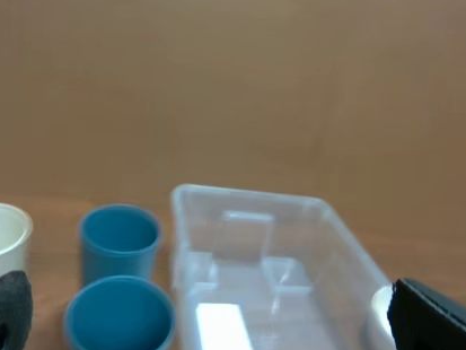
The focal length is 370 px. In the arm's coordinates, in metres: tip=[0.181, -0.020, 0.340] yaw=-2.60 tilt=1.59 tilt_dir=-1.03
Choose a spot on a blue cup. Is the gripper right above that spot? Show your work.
Blue cup: at (120, 312)
Spot straight below the gripper: below the image
Gap right in the image ≈ -0.039 m
Gap up in the image ≈ 0.191 m
Image right, in the arm's axes = (cos(yaw), sin(yaw)) = (cos(-2.60), sin(-2.60)) = (-0.857, -0.516)
Image up, in the arm's axes = (-sin(yaw), cos(yaw)) = (0.516, -0.857)
Move = gap right × image right + gap up × image up = -0.039 × (-0.857, -0.516) + 0.191 × (0.516, -0.857) = (0.132, -0.144) m
Target = tip + move = (0.181, -0.020) + (0.132, -0.144) = (0.313, -0.164) m
Length of the move = √(0.132² + (-0.144)²) = 0.195 m
Lined up (within 0.02 m)? 0.195 ≥ 0.02, so no
